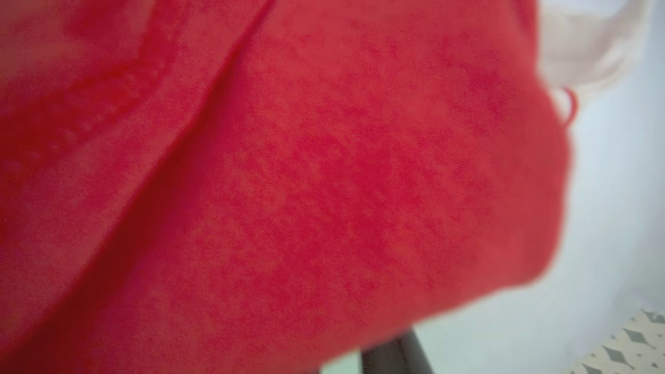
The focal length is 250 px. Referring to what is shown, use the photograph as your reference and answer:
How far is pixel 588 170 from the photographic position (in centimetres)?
20.4

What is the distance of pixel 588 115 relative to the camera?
0.625 ft

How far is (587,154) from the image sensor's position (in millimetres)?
200

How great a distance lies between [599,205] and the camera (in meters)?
0.22

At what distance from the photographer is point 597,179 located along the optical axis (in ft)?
0.68

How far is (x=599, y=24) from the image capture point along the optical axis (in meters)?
0.17

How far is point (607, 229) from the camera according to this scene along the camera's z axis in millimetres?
223
